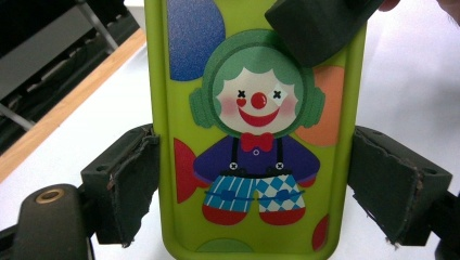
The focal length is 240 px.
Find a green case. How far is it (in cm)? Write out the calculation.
Pixel: (254, 113)
Edges: (155, 130), (353, 130)
Apparent size = 353 - 155 = 198 px
Real size: about 6.7 cm
Distance = focal length * real size / apparent size = 240 * 6.7 / 198 = 8.1 cm
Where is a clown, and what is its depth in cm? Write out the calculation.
Pixel: (259, 99)
Edges: (257, 30), (257, 203)
Apparent size = 203 - 30 = 173 px
Real size: about 5.8 cm
Distance = focal length * real size / apparent size = 240 * 5.8 / 173 = 8.0 cm
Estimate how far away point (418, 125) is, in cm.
21.7
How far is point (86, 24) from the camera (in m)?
1.496
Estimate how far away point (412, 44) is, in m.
0.276
